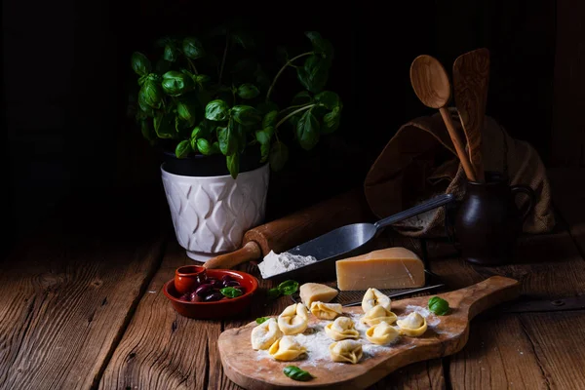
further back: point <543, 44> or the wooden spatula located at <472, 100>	Point <543, 44>
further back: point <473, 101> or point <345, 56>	Point <345, 56>
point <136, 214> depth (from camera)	1.83 m
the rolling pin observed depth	1.63 m
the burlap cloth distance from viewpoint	1.70 m
